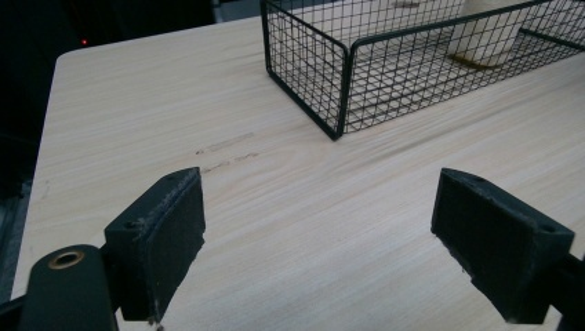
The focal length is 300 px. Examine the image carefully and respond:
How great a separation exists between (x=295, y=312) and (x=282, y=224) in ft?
0.187

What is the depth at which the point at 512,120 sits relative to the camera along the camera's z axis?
0.269m

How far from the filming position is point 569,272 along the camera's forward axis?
63 millimetres

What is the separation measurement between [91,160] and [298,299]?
0.686 ft

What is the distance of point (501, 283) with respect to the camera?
0.072m

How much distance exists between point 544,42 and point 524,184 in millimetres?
290

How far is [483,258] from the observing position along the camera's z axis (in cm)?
7.8

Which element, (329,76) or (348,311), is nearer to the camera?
(348,311)

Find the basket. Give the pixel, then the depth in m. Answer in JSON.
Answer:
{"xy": [342, 83], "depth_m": 0.220}

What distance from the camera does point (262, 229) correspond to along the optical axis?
0.641 feet

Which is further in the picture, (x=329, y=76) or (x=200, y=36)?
(x=200, y=36)

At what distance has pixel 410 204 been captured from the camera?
0.672 ft

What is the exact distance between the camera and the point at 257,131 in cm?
27.1

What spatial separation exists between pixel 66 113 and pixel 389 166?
32.2 centimetres

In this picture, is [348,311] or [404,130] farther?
[404,130]

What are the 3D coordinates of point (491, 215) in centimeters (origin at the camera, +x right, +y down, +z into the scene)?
(5.0, 1.3, 7.5)

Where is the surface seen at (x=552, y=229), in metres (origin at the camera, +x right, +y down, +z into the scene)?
(0.055, 0.014, 0.063)

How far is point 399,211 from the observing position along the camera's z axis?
0.201 m
